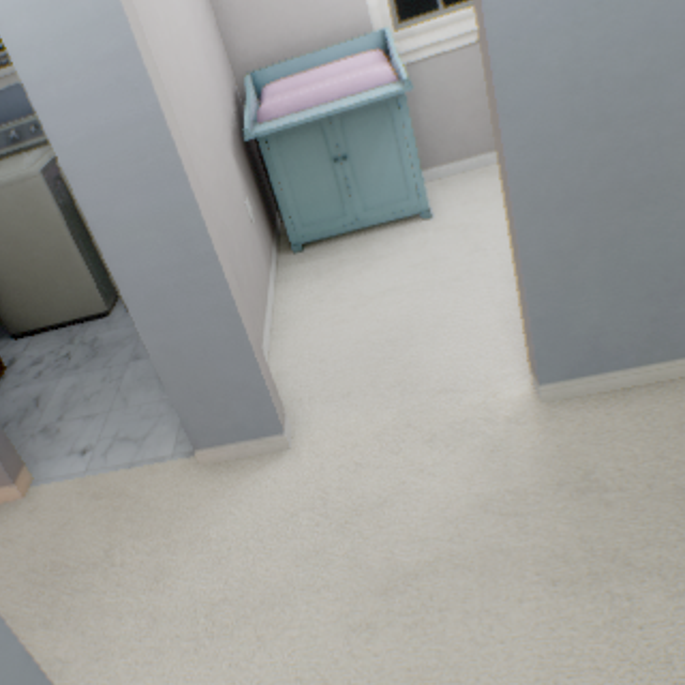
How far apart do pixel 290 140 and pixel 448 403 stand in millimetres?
1794

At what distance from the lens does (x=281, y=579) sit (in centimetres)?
215

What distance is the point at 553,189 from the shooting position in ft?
6.91

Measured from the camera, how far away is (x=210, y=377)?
2.43 meters

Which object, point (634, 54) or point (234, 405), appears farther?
point (234, 405)

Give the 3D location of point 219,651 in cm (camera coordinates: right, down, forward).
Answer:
(-37, 88, 198)

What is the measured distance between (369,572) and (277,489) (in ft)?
1.65

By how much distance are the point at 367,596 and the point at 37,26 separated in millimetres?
1861

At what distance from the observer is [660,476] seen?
2189 millimetres

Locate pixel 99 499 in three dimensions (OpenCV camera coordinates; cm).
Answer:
(-97, 62, 263)

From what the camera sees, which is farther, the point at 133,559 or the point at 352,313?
the point at 352,313

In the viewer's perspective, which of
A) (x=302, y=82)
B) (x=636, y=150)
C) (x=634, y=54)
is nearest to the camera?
(x=634, y=54)

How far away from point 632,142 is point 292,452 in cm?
150

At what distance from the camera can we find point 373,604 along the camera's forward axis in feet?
6.62

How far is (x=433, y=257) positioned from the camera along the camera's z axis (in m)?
3.58

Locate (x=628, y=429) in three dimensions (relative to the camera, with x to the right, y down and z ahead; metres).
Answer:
(0.87, 0.26, 2.36)

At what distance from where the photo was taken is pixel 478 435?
8.13ft

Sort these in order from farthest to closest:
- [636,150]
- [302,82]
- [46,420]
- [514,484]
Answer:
1. [302,82]
2. [46,420]
3. [514,484]
4. [636,150]

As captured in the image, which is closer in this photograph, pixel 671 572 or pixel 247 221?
pixel 671 572

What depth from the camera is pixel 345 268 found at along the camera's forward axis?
3722 millimetres

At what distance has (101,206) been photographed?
6.72 feet

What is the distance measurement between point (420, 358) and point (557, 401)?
0.58 meters

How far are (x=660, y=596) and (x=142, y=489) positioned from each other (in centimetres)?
172
